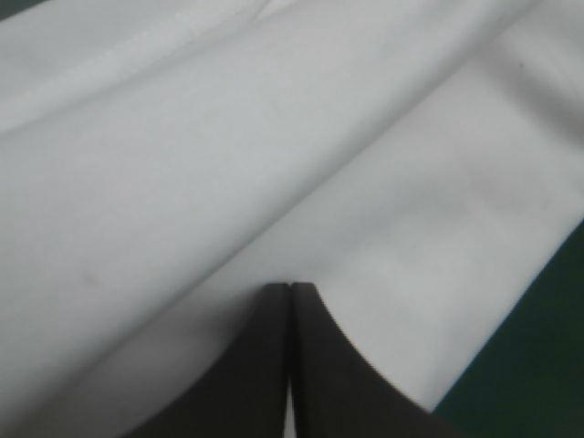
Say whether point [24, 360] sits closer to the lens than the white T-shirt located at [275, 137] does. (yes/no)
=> Yes
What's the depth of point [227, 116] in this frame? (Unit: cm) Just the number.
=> 10.5
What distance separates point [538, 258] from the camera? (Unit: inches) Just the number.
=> 7.4
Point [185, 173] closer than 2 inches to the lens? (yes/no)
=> No
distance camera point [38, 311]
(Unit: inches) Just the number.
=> 3.3
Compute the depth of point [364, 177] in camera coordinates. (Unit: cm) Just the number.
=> 14.2
